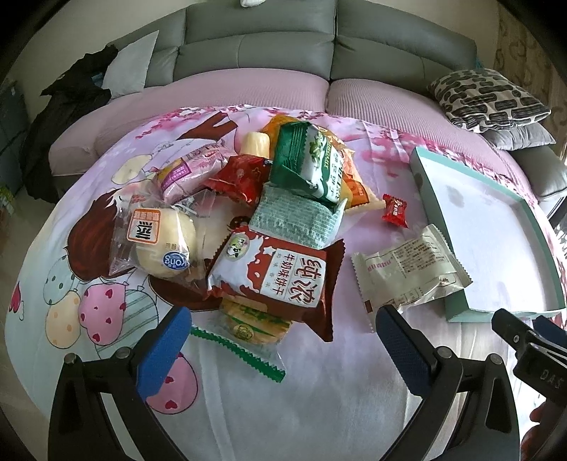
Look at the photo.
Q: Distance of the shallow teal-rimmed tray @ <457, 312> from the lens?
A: Somewhere near 124 mm.
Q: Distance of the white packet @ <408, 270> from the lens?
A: Somewhere near 140 mm.
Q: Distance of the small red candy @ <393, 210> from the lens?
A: Somewhere near 188 mm.
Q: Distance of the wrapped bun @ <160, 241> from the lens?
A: Somewhere near 140 mm.
